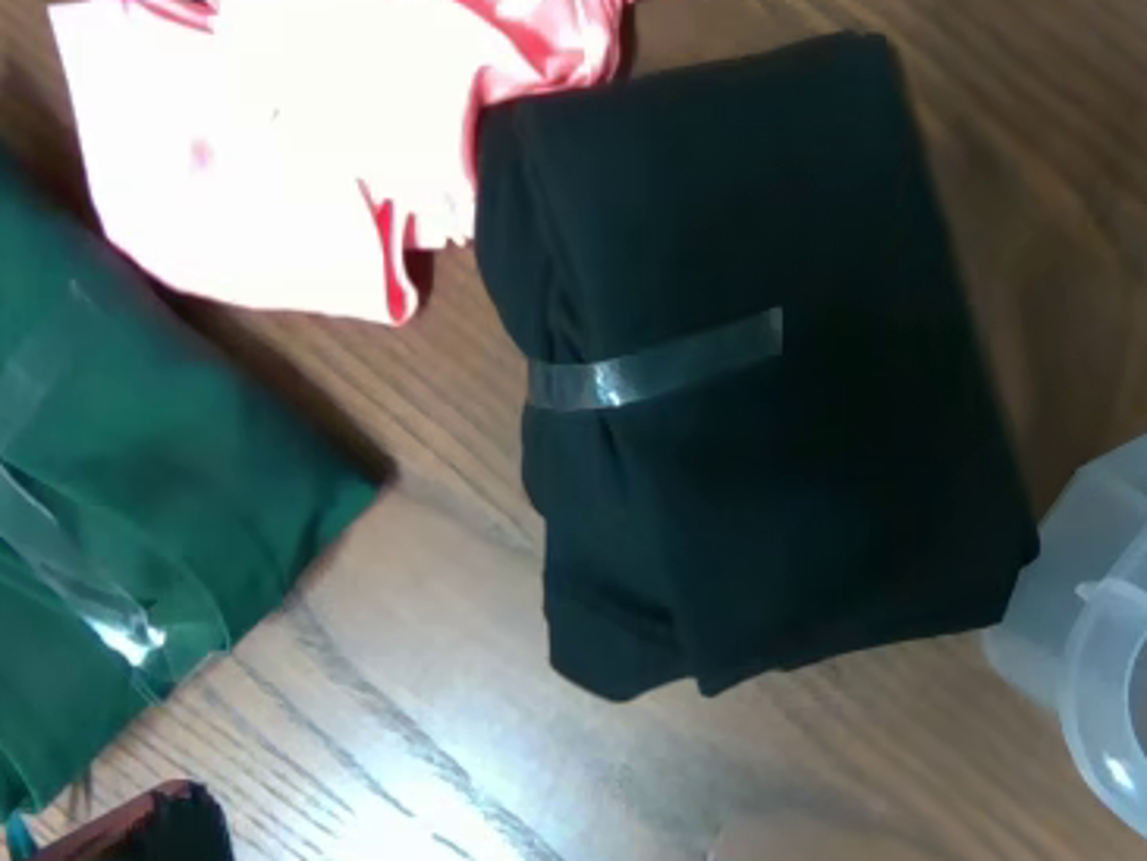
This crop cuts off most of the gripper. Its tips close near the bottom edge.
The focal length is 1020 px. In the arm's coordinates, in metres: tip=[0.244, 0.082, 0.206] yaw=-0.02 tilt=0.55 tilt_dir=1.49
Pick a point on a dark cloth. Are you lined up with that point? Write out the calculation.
Dark cloth: at (787, 513)
Spot straight below the gripper: (659, 659)
Gap right in the picture ≈ 0.033 m
Gap up in the picture ≈ 0.039 m
Picture right, in the arm's axes = (cos(yaw), sin(yaw)) = (cos(-0.02), sin(-0.02)) = (1.000, -0.020)
Picture up, in the arm's axes = (-sin(yaw), cos(yaw)) = (0.020, 1.000)
Move = gap right × picture right + gap up × picture up = 0.033 × (1.000, -0.020) + 0.039 × (0.020, 1.000) = (0.034, 0.038) m
Goal = tip + move = (0.244, 0.082) + (0.034, 0.038) = (0.278, 0.120) m
Length of the move = √(0.034² + 0.038²) = 0.051 m
Lined up (within 0.02 m)? 0.051 ≥ 0.02, so no
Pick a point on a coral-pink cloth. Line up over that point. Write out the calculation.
Coral-pink cloth: at (278, 105)
Spot straight below the gripper: (659, 659)
Gap right in the picture ≈ -0.113 m
Gap up in the picture ≈ 0.156 m
Picture right, in the arm's axes = (cos(yaw), sin(yaw)) = (cos(-0.02), sin(-0.02)) = (1.000, -0.020)
Picture up, in the arm's axes = (-sin(yaw), cos(yaw)) = (0.020, 1.000)
Move = gap right × picture right + gap up × picture up = -0.113 × (1.000, -0.020) + 0.156 × (0.020, 1.000) = (-0.110, 0.158) m
Goal = tip + move = (0.244, 0.082) + (-0.110, 0.158) = (0.134, 0.240) m
Length of the move = √((-0.110)² + 0.158²) = 0.193 m
Lined up already (within 0.02 m)? 0.193 ≥ 0.02, so no
